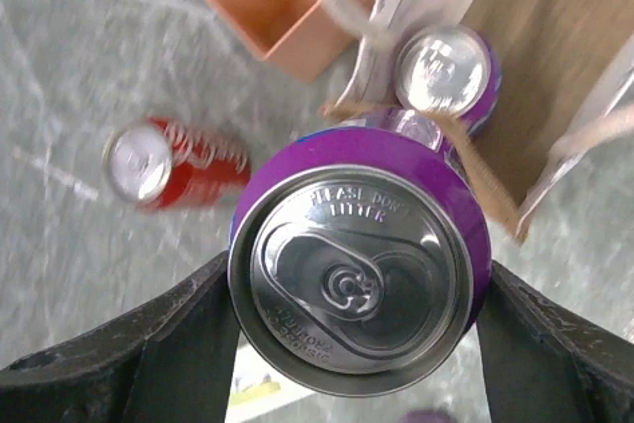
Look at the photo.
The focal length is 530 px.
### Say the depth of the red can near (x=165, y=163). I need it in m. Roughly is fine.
0.34

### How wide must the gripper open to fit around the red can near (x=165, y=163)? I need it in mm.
58

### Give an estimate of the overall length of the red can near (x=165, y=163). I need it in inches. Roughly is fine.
4

